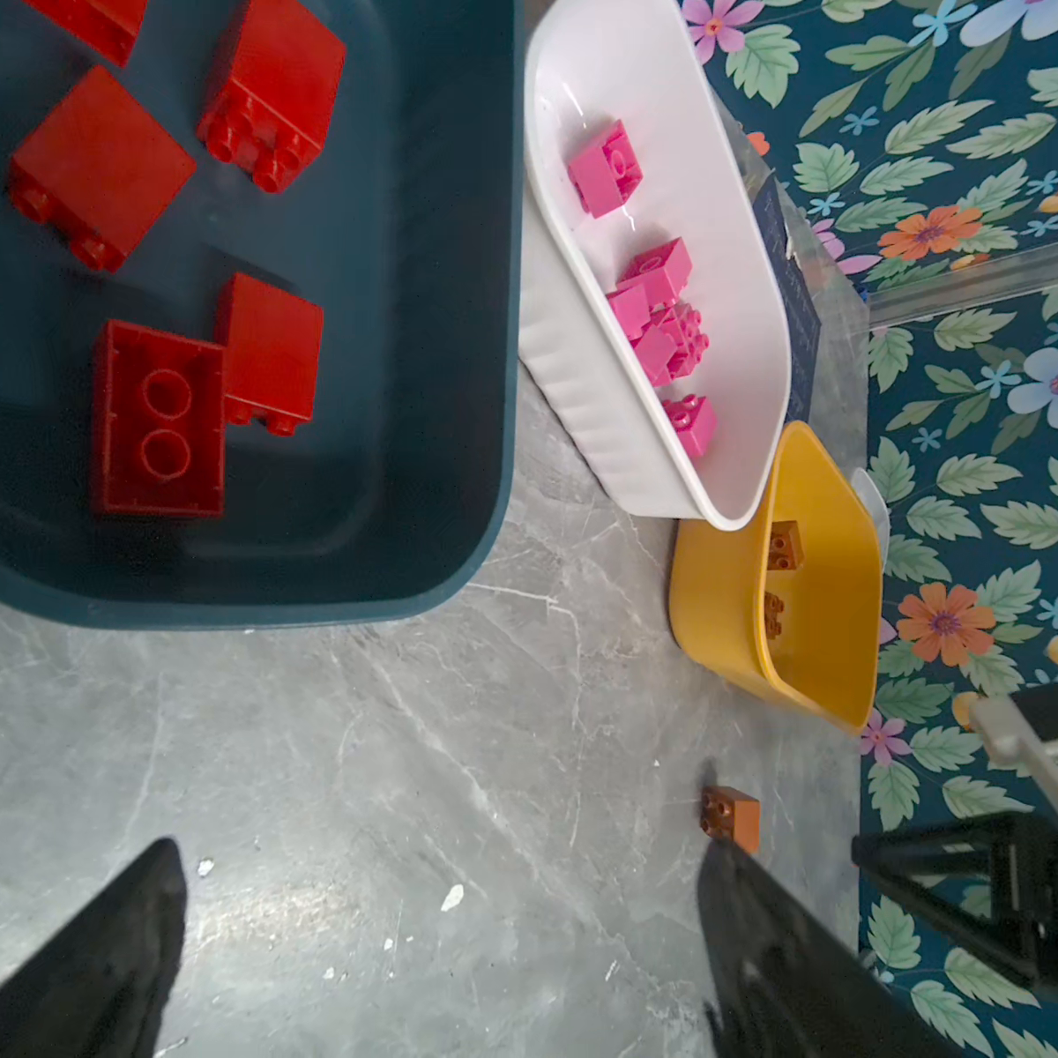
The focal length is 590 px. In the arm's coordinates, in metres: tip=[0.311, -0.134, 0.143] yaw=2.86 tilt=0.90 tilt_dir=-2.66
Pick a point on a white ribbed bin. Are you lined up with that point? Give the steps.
White ribbed bin: pixel (614, 63)
Going straight down, the gripper lands at: (190, 732)
Gap right in the picture ~ 0.187 m
Gap up in the picture ~ 0.303 m
Picture right, in the arm's axes = (cos(yaw), sin(yaw)) = (cos(2.86), sin(2.86)) = (-0.961, 0.278)
Picture up, in the arm's axes = (-sin(yaw), cos(yaw)) = (-0.278, -0.961)
Move = gap right * picture right + gap up * picture up = 0.187 * (-0.961, 0.278) + 0.303 * (-0.278, -0.961) = (-0.264, -0.239) m
Goal = tip + move = (0.311, -0.134) + (-0.264, -0.239) = (0.047, -0.373) m
Distance to move = sqrt((-0.264)**2 + (-0.239)**2) = 0.356 m
Lined up (within 0.02 m)? 0.356 >= 0.02, so no
